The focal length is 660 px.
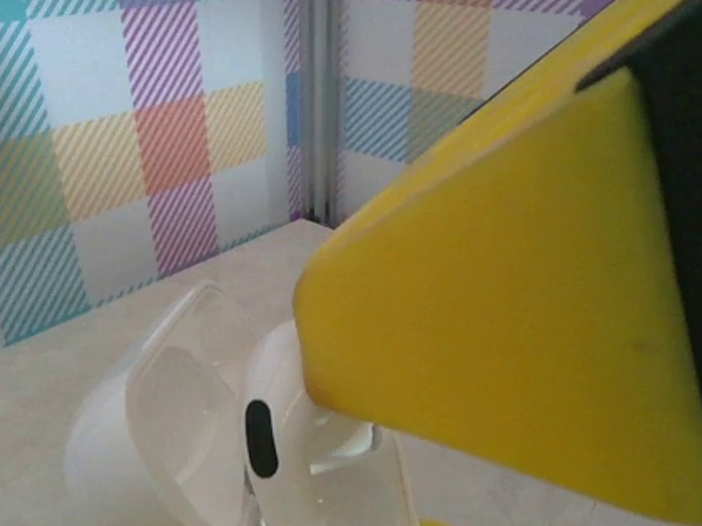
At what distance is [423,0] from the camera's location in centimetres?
71.6

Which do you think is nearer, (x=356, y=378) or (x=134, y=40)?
(x=356, y=378)

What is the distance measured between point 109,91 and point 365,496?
2.005ft

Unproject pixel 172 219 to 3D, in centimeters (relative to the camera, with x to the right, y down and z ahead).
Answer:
(-19.2, -4.6, 70.4)

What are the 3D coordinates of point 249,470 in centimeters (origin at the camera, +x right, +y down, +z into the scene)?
(-1.0, 2.1, 6.6)

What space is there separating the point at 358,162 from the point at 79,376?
0.449 metres

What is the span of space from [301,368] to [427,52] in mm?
712

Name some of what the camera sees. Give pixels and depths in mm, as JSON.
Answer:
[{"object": "white earbud", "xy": [274, 418], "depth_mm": 65}]

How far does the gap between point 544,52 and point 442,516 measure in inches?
18.20

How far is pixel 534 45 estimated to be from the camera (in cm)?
66.2

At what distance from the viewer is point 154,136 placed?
658 mm

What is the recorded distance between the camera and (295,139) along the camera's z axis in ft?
2.732

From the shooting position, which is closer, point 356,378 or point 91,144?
point 356,378

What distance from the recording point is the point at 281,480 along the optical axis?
6.4 cm

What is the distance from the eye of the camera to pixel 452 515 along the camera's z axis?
40.4 cm

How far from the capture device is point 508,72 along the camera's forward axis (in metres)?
0.685

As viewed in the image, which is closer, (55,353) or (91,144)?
(55,353)

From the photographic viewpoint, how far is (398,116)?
781 mm
